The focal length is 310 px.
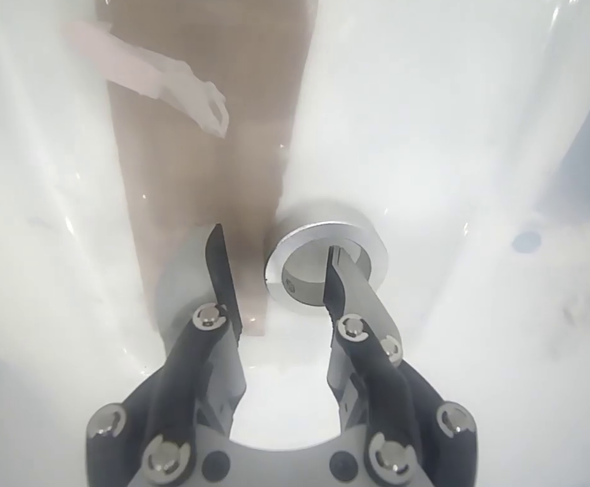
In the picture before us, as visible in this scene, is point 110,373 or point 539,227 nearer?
point 539,227

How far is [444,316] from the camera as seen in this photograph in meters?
0.168

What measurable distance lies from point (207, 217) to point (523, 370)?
23.3 centimetres

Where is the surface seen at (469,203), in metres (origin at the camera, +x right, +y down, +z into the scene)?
(0.075, -0.017, 0.131)

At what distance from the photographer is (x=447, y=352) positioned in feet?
0.613

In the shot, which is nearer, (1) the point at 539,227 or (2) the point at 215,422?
(2) the point at 215,422

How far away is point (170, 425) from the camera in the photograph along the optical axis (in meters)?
0.062

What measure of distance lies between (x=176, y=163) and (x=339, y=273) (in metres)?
0.074

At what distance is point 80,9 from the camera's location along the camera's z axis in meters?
0.085

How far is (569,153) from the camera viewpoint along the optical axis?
0.394 feet

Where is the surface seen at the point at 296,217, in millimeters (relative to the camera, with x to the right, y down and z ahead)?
(1, -11, 127)

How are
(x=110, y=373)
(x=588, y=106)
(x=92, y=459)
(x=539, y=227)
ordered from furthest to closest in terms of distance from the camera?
(x=110, y=373)
(x=539, y=227)
(x=588, y=106)
(x=92, y=459)

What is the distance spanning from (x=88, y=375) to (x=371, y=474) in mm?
194

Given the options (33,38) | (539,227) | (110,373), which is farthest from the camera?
(110,373)

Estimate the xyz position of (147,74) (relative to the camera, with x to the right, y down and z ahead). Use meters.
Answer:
(-0.048, -0.054, 0.096)

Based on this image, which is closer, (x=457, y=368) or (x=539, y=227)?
(x=539, y=227)

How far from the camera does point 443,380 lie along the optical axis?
0.204 metres

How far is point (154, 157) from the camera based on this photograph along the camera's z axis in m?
0.111

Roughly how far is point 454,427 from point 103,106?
0.139 m

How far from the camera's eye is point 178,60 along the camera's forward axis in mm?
95

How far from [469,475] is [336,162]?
0.330 ft

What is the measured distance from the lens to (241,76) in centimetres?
9.9

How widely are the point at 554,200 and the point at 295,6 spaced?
13.0 centimetres
